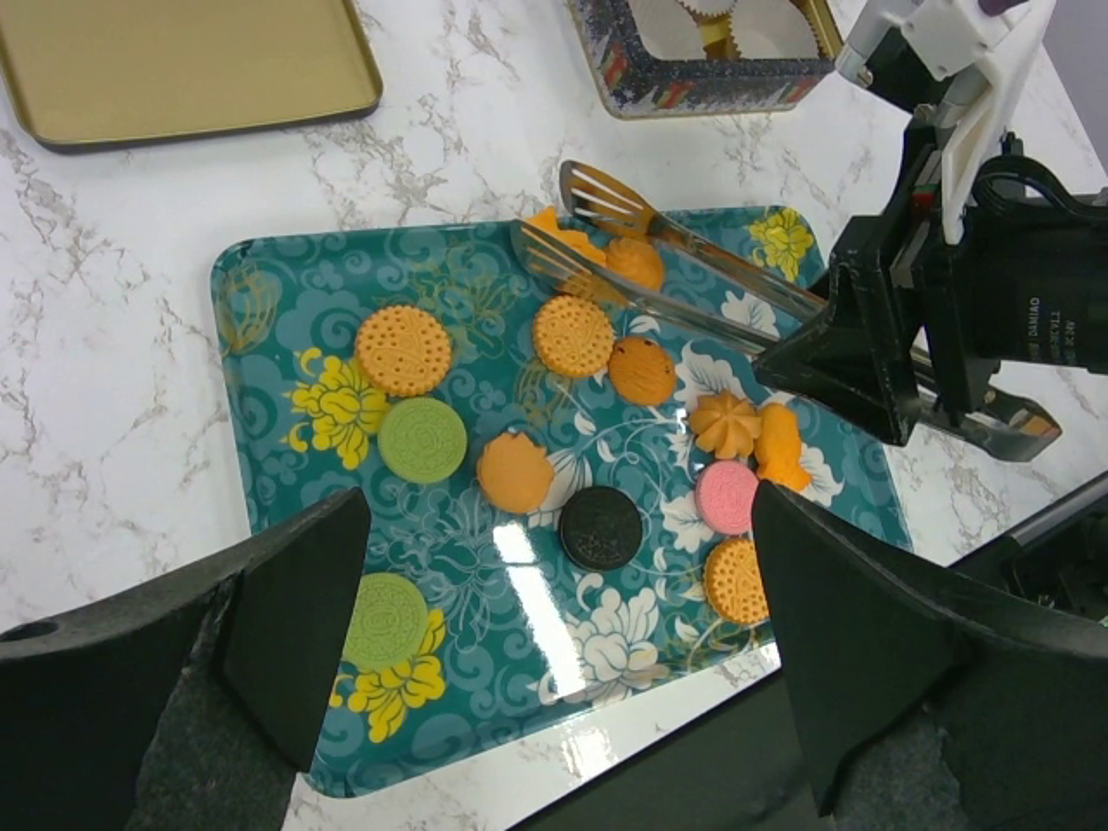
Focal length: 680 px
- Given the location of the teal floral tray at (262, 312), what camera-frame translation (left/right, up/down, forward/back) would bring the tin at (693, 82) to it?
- 23.3 centimeters left / 16.2 centimeters down / 9.3 centimeters back.
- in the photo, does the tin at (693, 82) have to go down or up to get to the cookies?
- Down.
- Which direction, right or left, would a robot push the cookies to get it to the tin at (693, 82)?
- Right.
